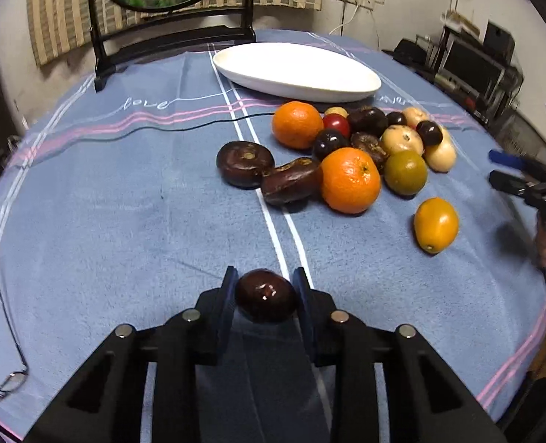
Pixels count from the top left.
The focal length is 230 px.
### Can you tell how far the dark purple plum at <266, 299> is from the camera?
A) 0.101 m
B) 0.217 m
A

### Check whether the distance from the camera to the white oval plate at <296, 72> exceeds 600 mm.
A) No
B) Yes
A

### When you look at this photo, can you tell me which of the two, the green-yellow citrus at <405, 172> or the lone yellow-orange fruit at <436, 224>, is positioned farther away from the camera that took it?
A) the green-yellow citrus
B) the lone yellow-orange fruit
A

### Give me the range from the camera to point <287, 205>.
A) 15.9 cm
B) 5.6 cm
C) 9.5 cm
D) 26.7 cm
A

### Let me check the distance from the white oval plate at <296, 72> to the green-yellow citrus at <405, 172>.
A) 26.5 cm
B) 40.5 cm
A

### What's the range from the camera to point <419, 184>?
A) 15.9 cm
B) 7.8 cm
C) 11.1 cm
A

